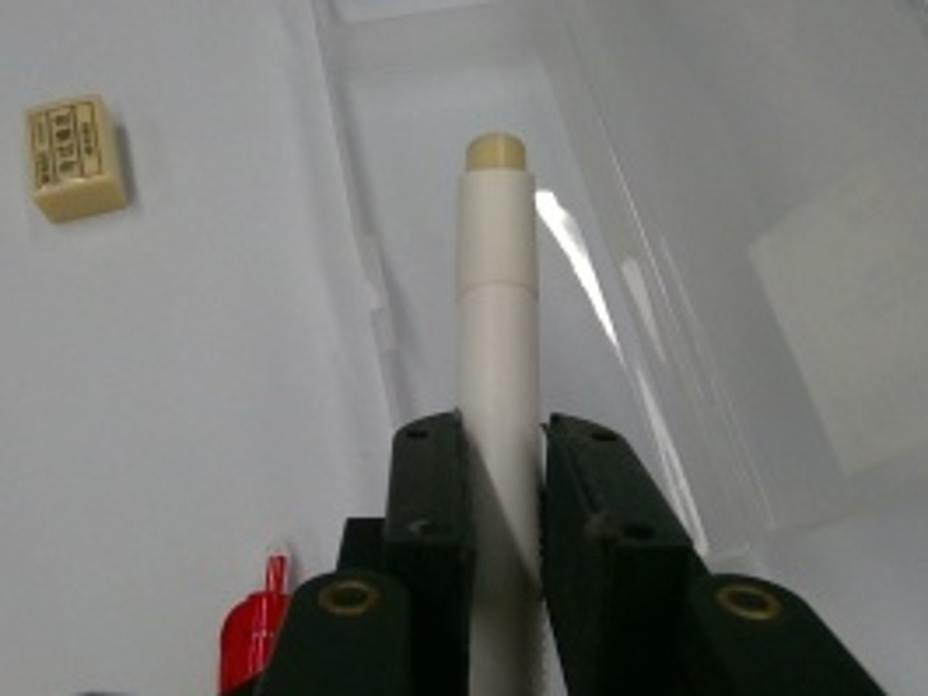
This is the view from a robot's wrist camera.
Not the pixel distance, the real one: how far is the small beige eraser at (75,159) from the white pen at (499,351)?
17.1 cm.

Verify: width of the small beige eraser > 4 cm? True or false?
False.

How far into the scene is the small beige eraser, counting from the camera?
20.9 cm.

